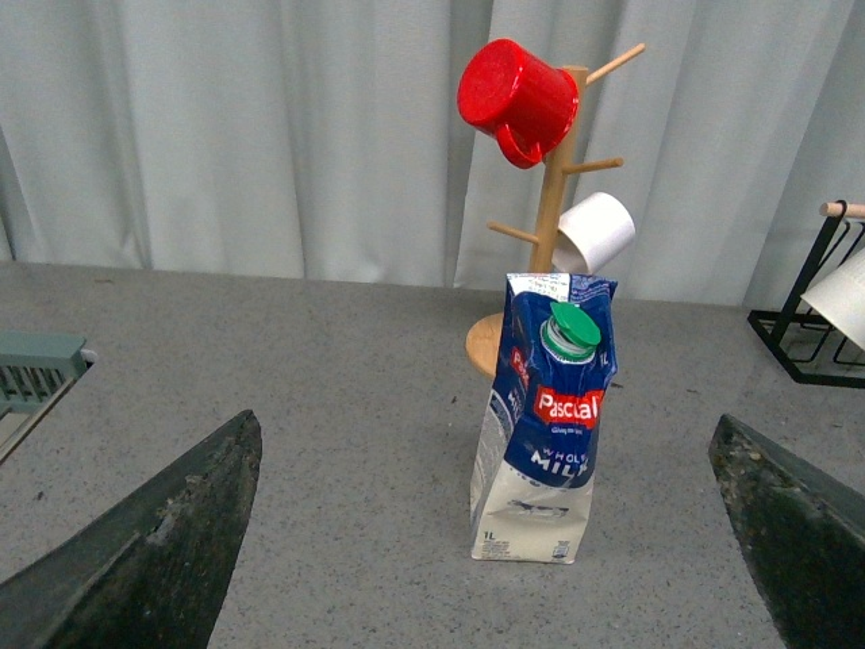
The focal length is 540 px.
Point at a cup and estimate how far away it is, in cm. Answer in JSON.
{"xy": [515, 98], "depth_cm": 38.9}
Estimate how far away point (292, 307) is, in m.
0.66
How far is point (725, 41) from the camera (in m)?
0.55
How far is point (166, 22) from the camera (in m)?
0.56
